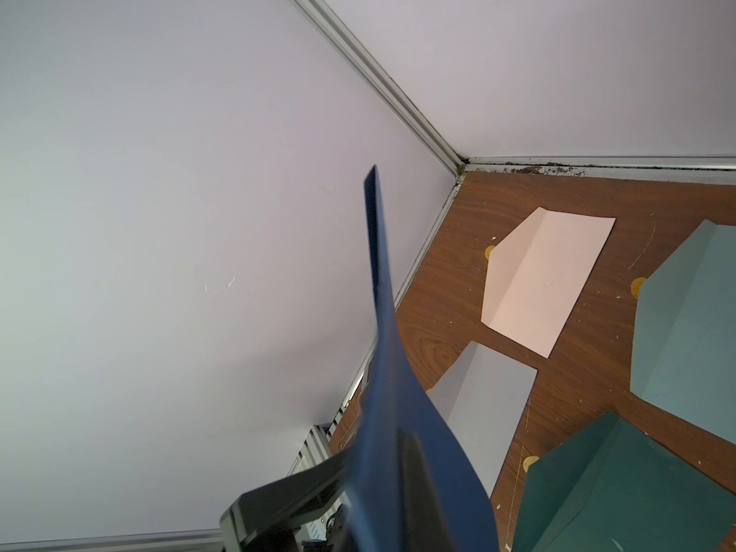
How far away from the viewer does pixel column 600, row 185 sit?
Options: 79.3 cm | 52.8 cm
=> 52.8 cm
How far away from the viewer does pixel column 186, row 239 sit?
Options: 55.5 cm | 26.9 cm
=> 55.5 cm
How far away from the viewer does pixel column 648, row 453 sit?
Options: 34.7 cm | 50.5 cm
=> 34.7 cm
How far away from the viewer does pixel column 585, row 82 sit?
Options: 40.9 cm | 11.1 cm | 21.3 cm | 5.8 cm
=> 40.9 cm
